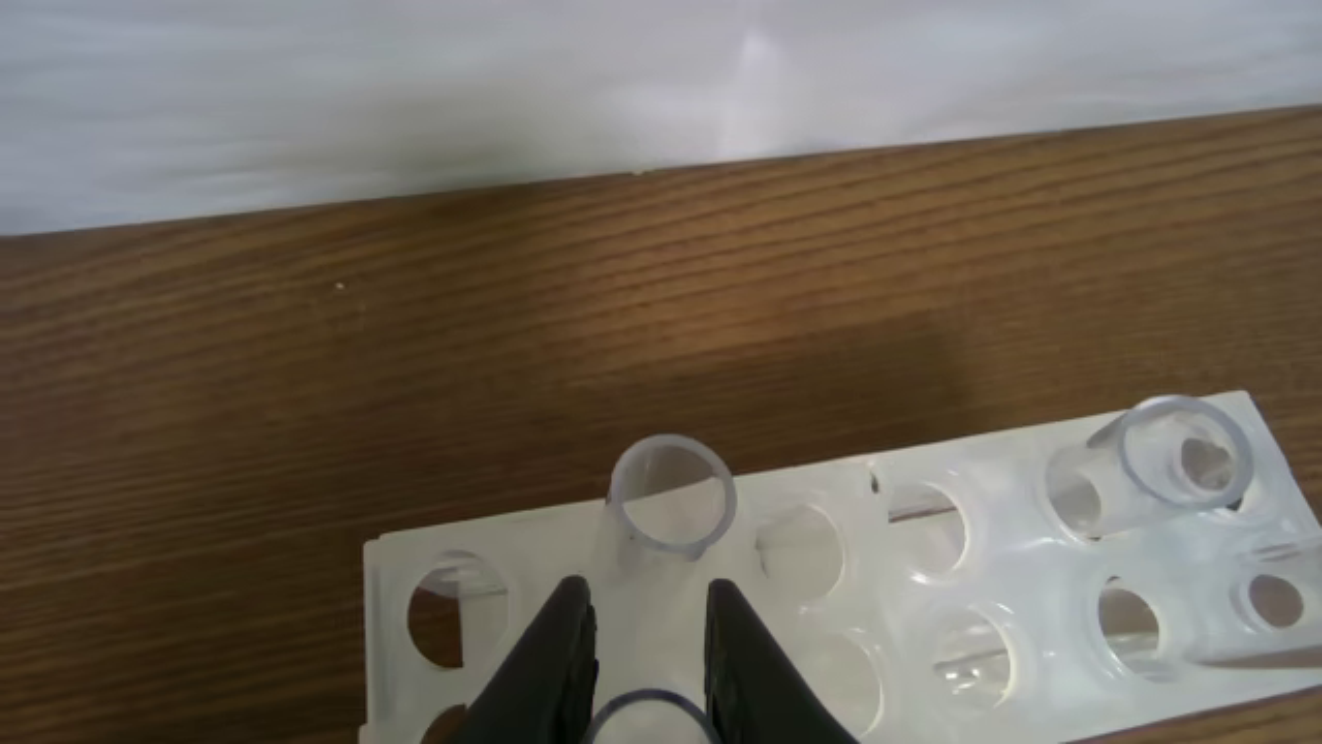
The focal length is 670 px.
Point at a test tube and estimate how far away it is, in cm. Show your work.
Pixel: (1159, 468)
Edge pixels: (1049, 487), (1245, 438)
Apparent size = sqrt((1245 - 1049)^2 + (487 - 438)^2) = 202 px
Actual size: about 4.1 cm
Distance = focal length * actual size / apparent size = 670 * 4.1 / 202 = 13.6 cm
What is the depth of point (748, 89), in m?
0.244
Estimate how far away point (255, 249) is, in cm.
24.5
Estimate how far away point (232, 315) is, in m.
0.235
